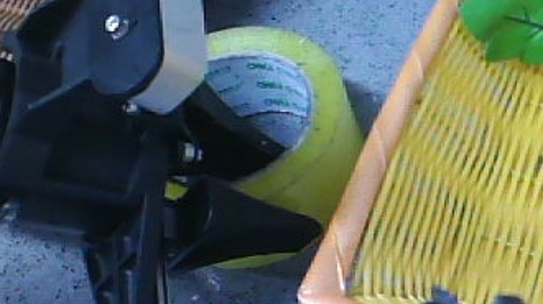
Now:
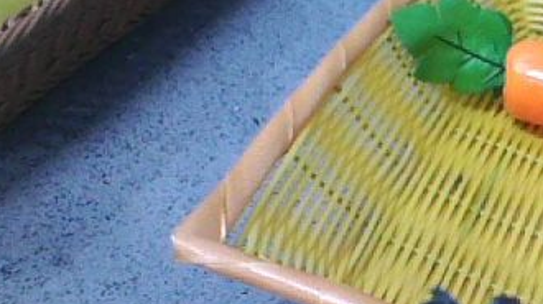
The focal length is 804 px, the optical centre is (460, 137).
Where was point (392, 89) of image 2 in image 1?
[467, 80]
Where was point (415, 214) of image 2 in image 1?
[503, 204]
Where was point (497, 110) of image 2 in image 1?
out of view
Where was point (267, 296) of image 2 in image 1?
hidden
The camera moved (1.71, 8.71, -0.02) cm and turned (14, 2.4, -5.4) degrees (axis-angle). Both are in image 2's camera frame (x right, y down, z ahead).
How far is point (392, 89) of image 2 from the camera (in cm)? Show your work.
Match in image 1: (467, 80)
Lens distortion: small
With the camera's turn undone = (467, 80) rotated by (-14, -2.4, 5.4) degrees = (429, 277)
Shift in y = 277 - 89 = 188 px
Pixels from centre = 277 - 137 = 140 px
Depth = (focal length · move down - pixels from centre · move ahead) / shift = (804 · 8.71 - 140 · (-0.02)) / 188 = (7002.84 - (-2.8)) / 188 = 7005.64 / 188 = 37.3 cm
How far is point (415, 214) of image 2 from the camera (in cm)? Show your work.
Match in image 1: (503, 204)
Lens distortion: small
With the camera's turn undone = (503, 204) rotated by (-14, -2.4, 5.4) degrees = (454, 412)
Shift in y = 412 - 214 = 198 px
Pixels from centre = 412 - 137 = 275 px
Depth = (focal length · move down - pixels from centre · move ahead) / shift = (804 · 8.71 - 275 · (-0.02)) / 198 = (7002.84 - (-5.5)) / 198 = 7008.34 / 198 = 35.4 cm
